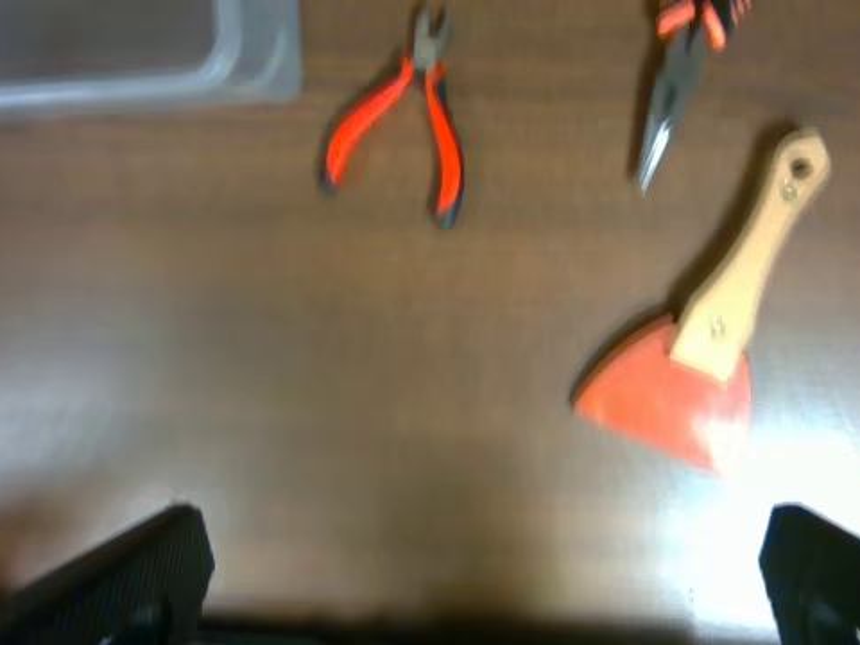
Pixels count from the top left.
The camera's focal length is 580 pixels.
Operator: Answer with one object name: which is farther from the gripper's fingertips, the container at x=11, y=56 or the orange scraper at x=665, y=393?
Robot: the container
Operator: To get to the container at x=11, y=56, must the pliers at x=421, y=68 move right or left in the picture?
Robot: left
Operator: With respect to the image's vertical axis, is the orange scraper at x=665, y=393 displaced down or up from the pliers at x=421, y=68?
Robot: down
